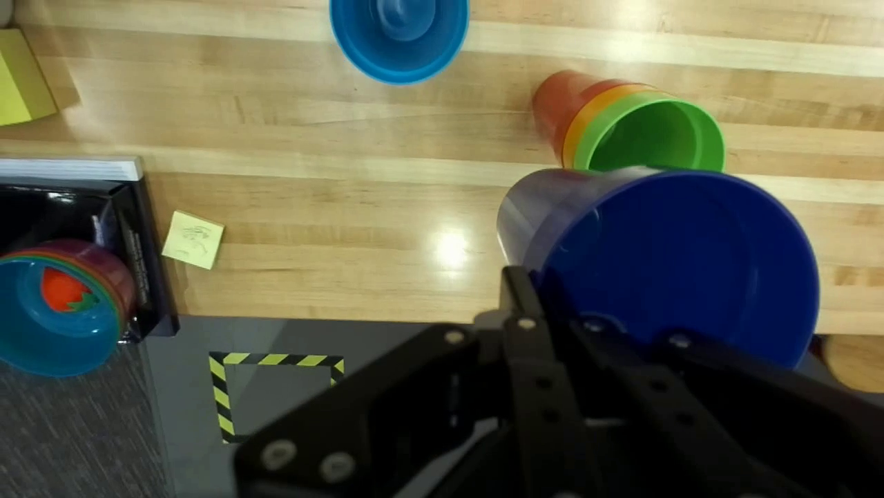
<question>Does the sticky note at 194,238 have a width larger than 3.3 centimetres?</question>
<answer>yep</answer>
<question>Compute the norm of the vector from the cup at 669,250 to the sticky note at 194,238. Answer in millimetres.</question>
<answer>480 millimetres</answer>
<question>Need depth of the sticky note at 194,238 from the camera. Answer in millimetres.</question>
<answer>534 millimetres</answer>
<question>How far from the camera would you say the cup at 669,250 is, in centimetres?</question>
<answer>21.4 centimetres</answer>
